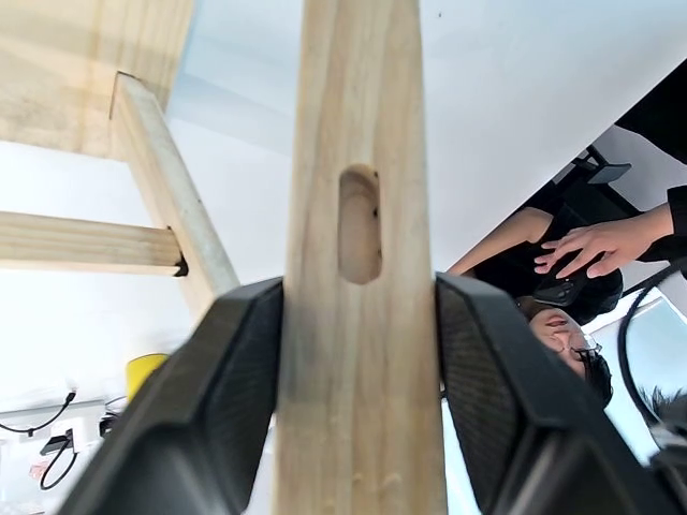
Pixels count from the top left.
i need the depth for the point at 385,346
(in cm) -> 8.5 cm
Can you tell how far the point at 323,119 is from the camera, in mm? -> 98 mm
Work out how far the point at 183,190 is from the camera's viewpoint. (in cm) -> 18.0 cm
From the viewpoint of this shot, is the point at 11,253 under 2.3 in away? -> no
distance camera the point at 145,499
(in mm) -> 50 mm
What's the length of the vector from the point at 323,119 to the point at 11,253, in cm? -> 14.8 cm
